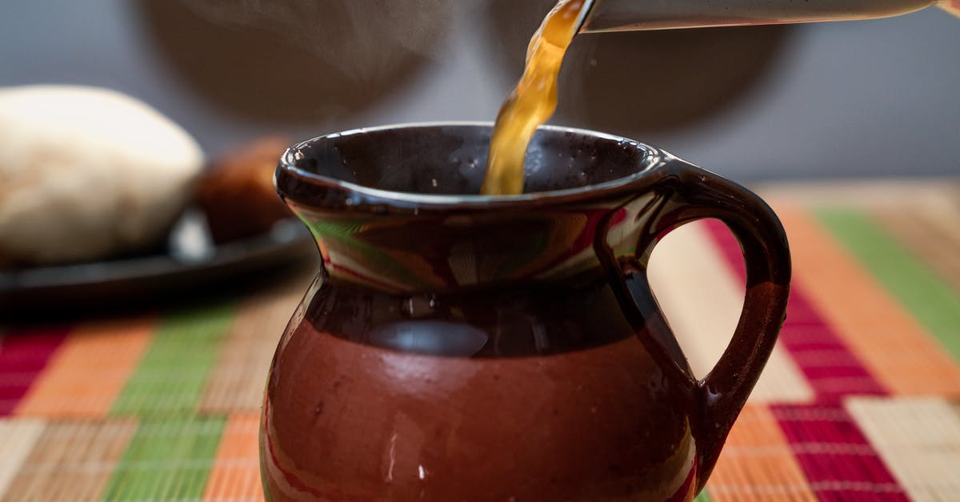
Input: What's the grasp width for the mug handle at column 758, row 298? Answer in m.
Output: Maybe 0.033 meters.
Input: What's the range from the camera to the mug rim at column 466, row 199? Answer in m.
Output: Roughly 0.274 meters from the viewpoint.
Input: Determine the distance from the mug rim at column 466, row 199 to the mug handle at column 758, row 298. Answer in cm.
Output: That's roughly 8.0 centimeters.
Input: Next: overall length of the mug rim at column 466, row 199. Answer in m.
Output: 0.081 meters, roughly.
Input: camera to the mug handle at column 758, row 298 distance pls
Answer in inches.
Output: Around 12.4 inches.
